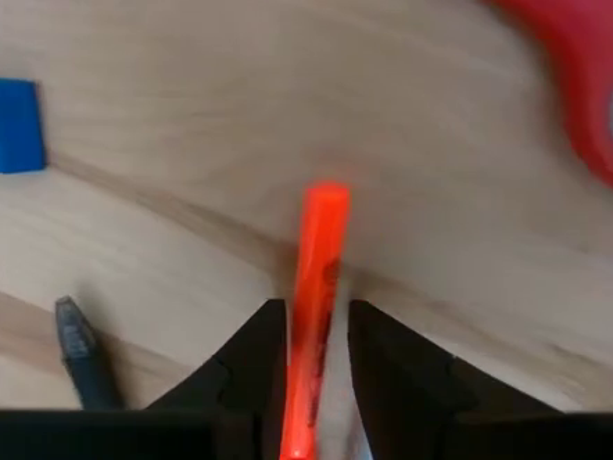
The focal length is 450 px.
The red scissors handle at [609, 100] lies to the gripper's right.
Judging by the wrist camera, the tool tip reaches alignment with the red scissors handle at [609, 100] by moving up.
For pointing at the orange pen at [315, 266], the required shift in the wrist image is up.
